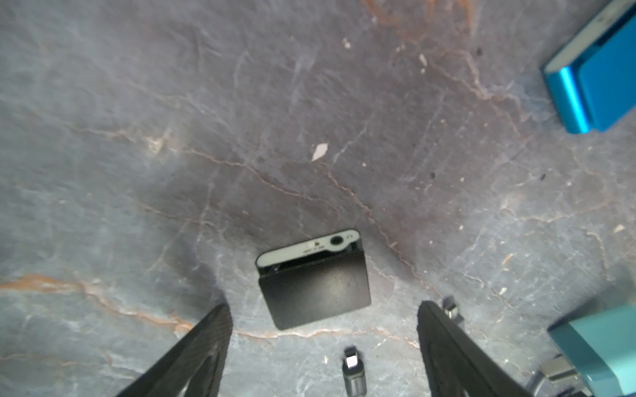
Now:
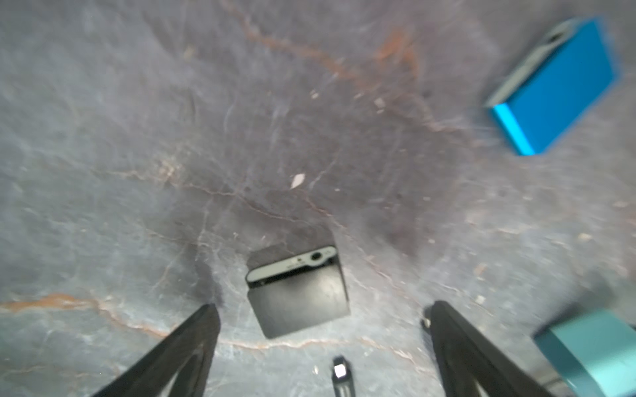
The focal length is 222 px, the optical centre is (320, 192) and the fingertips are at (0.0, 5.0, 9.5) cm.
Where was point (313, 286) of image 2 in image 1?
[333, 274]
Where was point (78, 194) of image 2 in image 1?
[53, 156]
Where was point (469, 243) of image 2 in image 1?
[500, 231]
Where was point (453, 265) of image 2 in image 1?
[481, 254]
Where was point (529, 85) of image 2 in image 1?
[607, 44]
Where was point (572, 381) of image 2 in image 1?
[590, 375]
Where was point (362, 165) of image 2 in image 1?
[395, 136]
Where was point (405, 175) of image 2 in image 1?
[442, 150]
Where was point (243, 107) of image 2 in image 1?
[260, 54]
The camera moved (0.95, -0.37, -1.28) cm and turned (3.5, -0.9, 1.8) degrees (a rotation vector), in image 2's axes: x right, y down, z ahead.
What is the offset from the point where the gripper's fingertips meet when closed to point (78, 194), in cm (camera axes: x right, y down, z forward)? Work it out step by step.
In image 1: (53, 156)
Lens distortion: small
Without the rotation = (53, 156) rotated by (-3.5, 0.9, -1.8) degrees = (62, 178)
Disparity in x = 62 − 78 = -16 px
Pixels from centre = 62 − 320 = -258 px
Depth = (focal length × move right − pixels from centre × move ahead) / disparity = (222 × 0.95 − (-258) × (-1.28)) / (-16) = (210.9 − 330.24) / (-16) = -119.34 / (-16) = 7.5 cm
Right of the camera = (x − centre x) × depth / focal length = (78 − 320) × 7.5 / 222 = -8.2 cm
Down from the camera = (y − centre y) × depth / focal length = (194 − 192) × 7.5 / 222 = 0.1 cm
Offset = (right, down, depth) − fingertips = (-8.2, 0.1, 7.5) − (0.0, 5.0, 9.5) = (-8.2, -4.9, -2.0) cm
Between the fingers? no
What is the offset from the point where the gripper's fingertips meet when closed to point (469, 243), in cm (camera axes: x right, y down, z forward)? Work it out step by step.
In image 1: (500, 231)
Lens distortion: small
Without the rotation = (500, 231) rotated by (-3.5, 0.9, -1.8) degrees = (509, 240)
Disparity in x = 509 − 469 = 40 px
Pixels from centre = 509 − 320 = 189 px
Depth = (focal length × move right − pixels from centre × move ahead) / disparity = (222 × 0.95 − 189 × (-1.28)) / 40 = (210.9 − (-241.92)) / 40 = 452.82 / 40 = 11.3 cm
Right of the camera ≈ 7.6 cm
Down from the camera ≈ 2.4 cm
Offset = (right, down, depth) − fingertips = (7.6, 2.4, 11.3) − (0.0, 5.0, 9.5) = (7.6, -2.6, 1.8) cm
Between the fingers? no
